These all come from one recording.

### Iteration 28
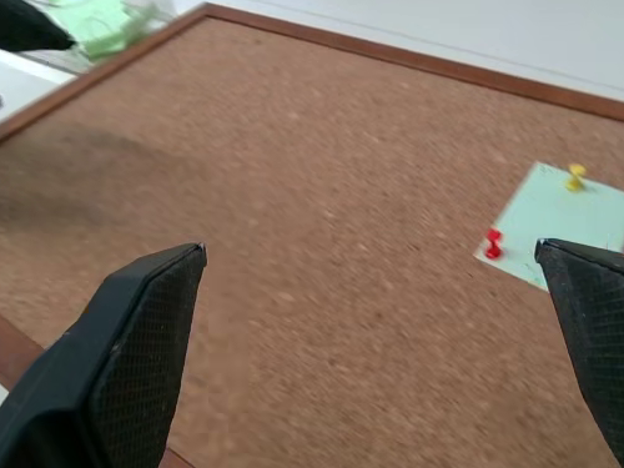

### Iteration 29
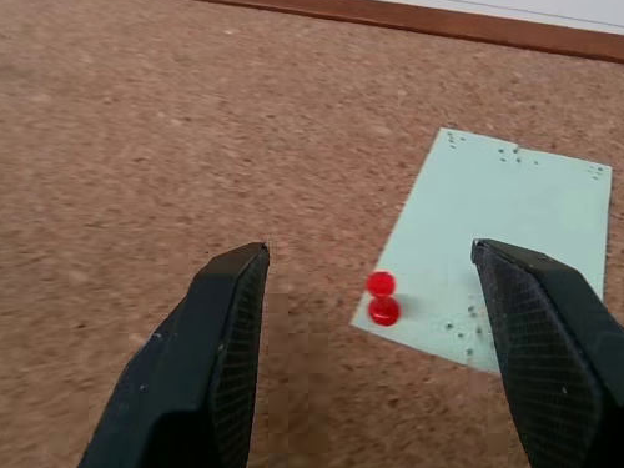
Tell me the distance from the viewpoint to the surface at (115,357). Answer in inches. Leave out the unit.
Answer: 4.3
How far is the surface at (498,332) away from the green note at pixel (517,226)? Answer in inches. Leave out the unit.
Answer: 1.5
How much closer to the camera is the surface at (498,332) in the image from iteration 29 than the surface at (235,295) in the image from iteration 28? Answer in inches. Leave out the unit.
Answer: 4.1
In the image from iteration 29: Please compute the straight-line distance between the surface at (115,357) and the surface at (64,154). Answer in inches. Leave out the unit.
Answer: 3.0
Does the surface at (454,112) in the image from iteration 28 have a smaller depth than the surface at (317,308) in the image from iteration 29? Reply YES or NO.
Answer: NO.
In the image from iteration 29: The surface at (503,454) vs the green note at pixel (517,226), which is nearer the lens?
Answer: surface at (503,454)
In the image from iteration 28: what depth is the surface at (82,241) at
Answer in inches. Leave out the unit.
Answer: 9.2
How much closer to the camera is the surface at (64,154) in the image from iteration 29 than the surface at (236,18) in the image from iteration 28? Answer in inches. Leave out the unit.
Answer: 9.1
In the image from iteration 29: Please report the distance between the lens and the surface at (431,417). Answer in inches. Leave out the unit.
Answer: 3.9
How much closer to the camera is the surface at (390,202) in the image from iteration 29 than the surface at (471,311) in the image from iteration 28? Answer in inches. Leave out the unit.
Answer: 2.3
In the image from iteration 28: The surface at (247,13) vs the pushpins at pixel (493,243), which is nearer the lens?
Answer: pushpins at pixel (493,243)
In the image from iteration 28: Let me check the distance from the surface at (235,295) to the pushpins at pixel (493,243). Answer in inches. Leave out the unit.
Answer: 4.4
